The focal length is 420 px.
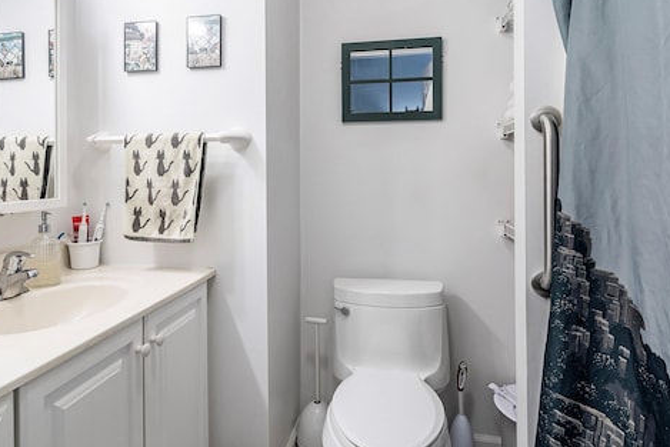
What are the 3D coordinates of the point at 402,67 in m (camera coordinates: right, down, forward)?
(0.29, -0.70, 1.85)

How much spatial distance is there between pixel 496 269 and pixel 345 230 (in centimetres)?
67

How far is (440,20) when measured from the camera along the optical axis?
181cm

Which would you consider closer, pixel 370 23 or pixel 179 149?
pixel 179 149

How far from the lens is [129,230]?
1.44 meters

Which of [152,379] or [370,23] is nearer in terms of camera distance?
[152,379]

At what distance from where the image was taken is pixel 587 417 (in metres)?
0.79

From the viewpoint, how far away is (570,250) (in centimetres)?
81

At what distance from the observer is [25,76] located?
1258 millimetres

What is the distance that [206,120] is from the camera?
1475mm

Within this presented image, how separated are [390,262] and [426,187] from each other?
368 millimetres

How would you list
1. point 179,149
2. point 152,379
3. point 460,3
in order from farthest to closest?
1. point 460,3
2. point 179,149
3. point 152,379

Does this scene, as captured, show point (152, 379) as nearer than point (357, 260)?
Yes

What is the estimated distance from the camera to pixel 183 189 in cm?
141

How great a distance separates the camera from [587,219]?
79 centimetres

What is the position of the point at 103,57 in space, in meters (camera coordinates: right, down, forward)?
(-0.89, -0.64, 1.50)

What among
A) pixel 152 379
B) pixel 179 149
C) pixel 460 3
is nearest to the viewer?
pixel 152 379

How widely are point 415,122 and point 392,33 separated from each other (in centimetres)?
41

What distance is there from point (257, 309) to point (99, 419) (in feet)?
2.07

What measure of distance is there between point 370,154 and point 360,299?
64cm

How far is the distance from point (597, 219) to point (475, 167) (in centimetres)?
112

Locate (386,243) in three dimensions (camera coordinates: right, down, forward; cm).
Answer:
(23, 9, 193)

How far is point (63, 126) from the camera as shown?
1.42 meters
